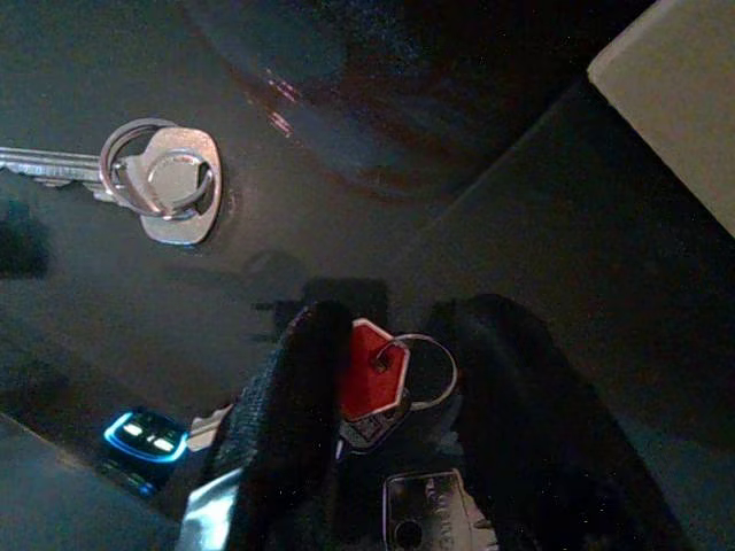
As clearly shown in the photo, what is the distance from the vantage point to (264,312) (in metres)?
0.122

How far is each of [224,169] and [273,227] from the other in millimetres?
20

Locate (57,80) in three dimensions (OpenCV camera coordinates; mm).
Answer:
(-78, -48, 119)

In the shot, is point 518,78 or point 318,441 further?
point 518,78

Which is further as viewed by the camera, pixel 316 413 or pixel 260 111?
pixel 260 111

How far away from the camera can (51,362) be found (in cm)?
12.0

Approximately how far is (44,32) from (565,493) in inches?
5.99

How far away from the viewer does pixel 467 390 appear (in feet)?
0.332

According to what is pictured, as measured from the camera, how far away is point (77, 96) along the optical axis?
11.9 centimetres

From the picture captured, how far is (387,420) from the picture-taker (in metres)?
0.111

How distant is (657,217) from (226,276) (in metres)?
0.111

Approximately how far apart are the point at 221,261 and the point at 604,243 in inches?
3.86

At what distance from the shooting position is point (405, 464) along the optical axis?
11.4 centimetres

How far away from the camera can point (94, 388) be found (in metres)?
0.119

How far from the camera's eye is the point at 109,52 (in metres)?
0.119

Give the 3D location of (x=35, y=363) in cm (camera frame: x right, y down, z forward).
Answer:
(-8.4, 2.4, 11.9)

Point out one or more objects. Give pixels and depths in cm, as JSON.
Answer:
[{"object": "red-headed key", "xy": [370, 386], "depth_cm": 10.8}]

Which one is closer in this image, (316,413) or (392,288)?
(316,413)
